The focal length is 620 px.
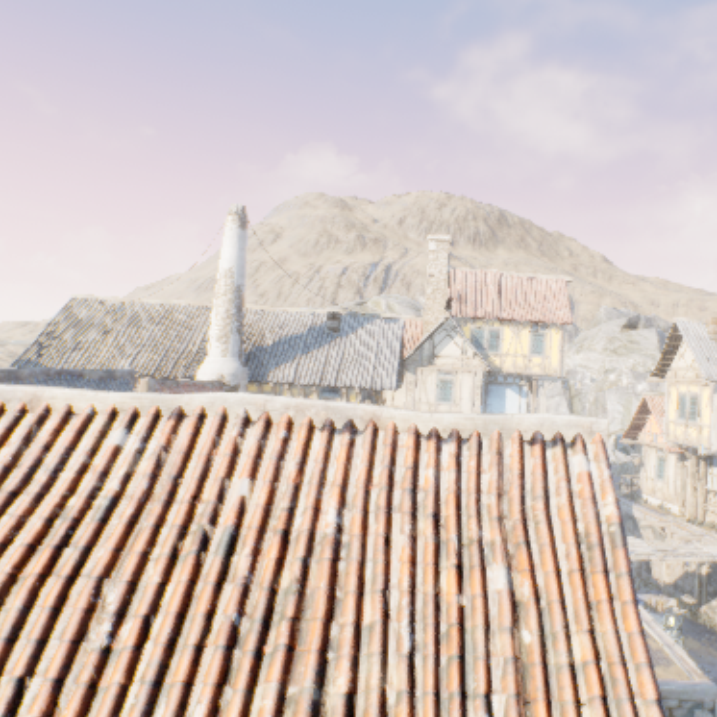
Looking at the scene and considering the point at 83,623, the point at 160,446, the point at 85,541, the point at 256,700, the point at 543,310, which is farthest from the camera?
the point at 543,310

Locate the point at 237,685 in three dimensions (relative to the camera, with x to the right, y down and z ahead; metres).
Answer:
(-0.71, 2.03, 4.03)

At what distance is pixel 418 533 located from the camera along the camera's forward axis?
4747 millimetres

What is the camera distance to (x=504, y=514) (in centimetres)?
483

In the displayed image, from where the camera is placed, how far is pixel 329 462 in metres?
5.29

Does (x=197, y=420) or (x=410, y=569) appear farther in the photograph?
(x=197, y=420)

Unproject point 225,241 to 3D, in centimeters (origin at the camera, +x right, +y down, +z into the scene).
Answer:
(-457, -420, 2308)

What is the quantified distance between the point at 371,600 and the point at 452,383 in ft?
96.5

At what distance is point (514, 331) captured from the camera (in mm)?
33447

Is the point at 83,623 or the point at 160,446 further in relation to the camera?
the point at 160,446

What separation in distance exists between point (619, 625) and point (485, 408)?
3047 cm

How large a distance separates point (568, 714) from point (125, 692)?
2722 millimetres

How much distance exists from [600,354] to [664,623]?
172 ft

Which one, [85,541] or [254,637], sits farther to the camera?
[85,541]

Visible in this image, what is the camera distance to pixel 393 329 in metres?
25.4

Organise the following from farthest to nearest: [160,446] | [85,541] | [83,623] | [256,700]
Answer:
1. [160,446]
2. [85,541]
3. [83,623]
4. [256,700]

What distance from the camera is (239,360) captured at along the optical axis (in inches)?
903

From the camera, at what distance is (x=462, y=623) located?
419 centimetres

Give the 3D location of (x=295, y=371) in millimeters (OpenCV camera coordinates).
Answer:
(-2167, 510, 23431)

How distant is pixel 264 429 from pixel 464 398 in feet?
93.5

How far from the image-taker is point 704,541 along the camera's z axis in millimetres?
25419

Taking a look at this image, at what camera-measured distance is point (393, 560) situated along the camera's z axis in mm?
4598

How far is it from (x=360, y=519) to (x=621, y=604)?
2020mm
